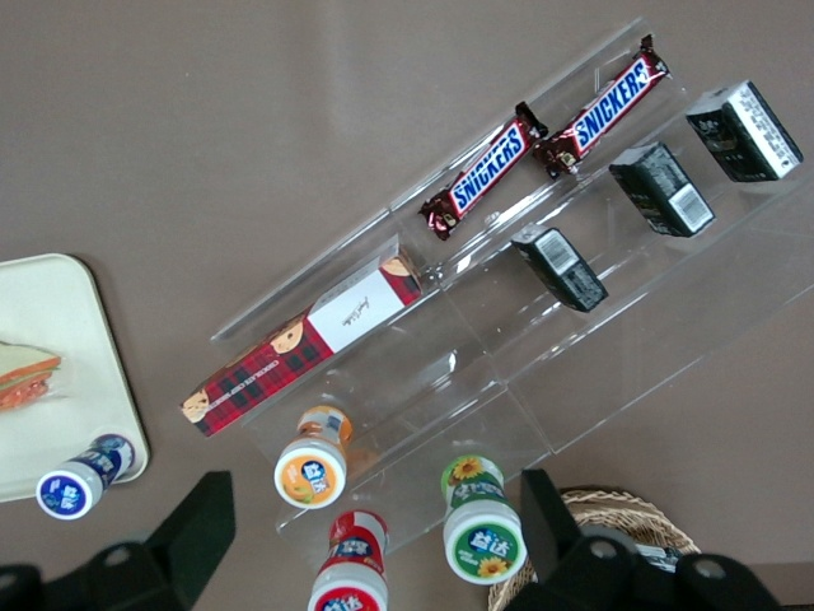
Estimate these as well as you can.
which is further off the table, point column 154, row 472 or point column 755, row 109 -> Point column 755, row 109.
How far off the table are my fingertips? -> Approx. 0.375 metres.
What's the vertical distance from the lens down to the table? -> Approx. 0.514 metres.
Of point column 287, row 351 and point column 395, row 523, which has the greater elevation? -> Point column 395, row 523.
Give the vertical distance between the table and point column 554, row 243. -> Approx. 0.144 metres.
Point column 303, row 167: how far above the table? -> Approx. 0.000 metres.
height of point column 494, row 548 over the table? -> Approx. 0.233 metres.
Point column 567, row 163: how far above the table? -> Approx. 0.042 metres.
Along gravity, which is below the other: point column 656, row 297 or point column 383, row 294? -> Point column 383, row 294.
